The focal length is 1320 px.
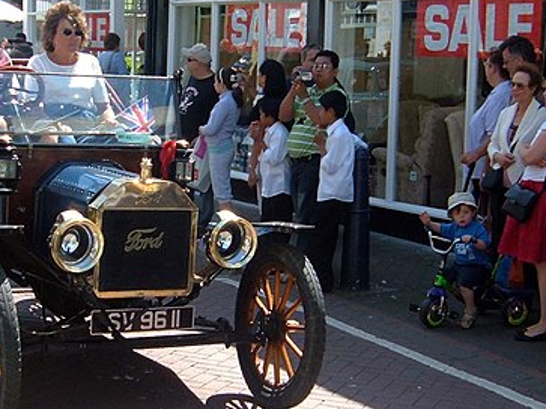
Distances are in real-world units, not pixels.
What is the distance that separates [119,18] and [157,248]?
44.1 ft

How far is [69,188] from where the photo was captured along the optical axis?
6768 mm

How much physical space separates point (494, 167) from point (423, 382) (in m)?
2.29

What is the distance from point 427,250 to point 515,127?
3.49 m

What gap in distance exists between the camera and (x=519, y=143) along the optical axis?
9235mm

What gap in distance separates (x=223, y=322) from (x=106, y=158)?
1194 mm

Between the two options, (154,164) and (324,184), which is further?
(324,184)

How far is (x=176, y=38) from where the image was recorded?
59.0 feet

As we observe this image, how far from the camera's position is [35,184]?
705 centimetres

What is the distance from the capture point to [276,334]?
6.90 meters

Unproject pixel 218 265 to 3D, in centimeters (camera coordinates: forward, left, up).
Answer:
(676, 28, -31)

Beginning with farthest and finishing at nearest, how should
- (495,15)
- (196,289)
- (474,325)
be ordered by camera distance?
(495,15) > (474,325) > (196,289)

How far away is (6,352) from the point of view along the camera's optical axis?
595cm

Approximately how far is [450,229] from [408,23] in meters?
4.71

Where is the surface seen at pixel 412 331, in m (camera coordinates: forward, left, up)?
(9.24, -0.97, -0.89)

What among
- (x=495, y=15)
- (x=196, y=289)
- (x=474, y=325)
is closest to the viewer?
(x=196, y=289)

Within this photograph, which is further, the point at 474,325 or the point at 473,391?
the point at 474,325

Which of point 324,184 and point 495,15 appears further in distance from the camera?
point 495,15

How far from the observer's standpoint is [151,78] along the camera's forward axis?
776 cm

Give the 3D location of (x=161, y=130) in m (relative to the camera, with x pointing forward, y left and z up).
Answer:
(7.66, 0.65, 0.43)

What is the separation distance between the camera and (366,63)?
14344 mm

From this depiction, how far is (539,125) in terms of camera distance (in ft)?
30.2

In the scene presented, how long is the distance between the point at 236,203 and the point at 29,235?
27.5 ft
